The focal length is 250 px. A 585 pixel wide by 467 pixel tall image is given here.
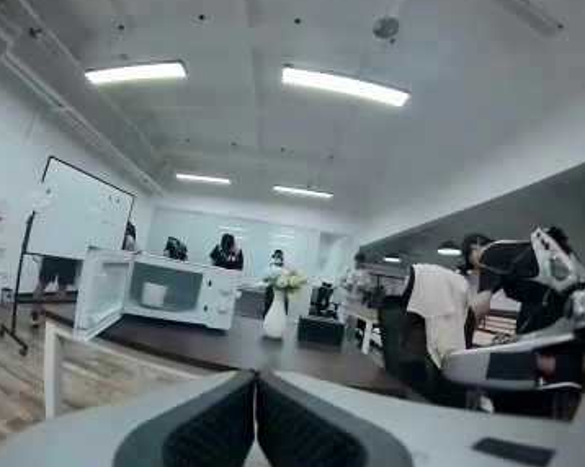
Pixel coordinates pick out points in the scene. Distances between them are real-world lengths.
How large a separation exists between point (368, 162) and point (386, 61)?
2.82 metres

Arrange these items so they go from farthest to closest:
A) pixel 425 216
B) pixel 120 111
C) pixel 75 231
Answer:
1. pixel 425 216
2. pixel 120 111
3. pixel 75 231

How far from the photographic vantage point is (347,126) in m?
4.31

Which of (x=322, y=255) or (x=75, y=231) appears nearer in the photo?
(x=75, y=231)

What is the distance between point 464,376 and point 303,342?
0.96m

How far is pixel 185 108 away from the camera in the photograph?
160.69 inches

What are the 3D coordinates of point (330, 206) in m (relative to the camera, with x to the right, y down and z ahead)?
(0.950, -0.666, 6.119)

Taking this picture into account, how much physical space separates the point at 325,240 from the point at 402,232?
199.8 cm

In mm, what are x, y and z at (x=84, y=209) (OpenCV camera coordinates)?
(-2135, -281, 2021)

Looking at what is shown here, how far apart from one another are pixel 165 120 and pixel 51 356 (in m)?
5.12

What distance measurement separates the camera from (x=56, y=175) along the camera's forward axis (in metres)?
1.64

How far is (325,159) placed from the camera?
5587mm

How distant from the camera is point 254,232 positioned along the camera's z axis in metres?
5.82

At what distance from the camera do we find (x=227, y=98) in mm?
3824

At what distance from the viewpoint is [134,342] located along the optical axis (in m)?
0.58

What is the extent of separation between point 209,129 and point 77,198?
345.7cm

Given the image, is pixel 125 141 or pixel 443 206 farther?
pixel 125 141

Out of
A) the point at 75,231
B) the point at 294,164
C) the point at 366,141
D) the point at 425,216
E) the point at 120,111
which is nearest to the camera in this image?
the point at 75,231

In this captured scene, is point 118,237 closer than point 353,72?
Yes

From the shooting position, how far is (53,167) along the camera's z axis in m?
1.59

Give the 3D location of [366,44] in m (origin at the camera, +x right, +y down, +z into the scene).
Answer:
(0.940, -2.239, 2.569)

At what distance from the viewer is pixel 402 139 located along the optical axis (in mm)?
4367

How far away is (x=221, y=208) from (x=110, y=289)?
5.35 meters
